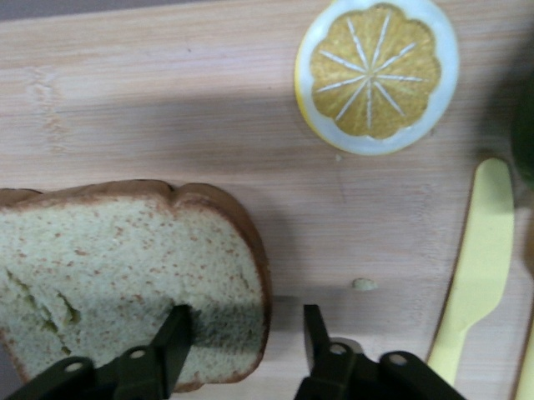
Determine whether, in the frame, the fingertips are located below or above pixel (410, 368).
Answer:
above
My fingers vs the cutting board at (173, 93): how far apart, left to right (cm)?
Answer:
2.8 left
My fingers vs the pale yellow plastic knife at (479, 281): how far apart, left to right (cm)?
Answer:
10.5 right
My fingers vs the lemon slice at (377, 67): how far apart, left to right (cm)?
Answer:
5.0 right
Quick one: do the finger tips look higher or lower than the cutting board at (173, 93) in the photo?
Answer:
lower
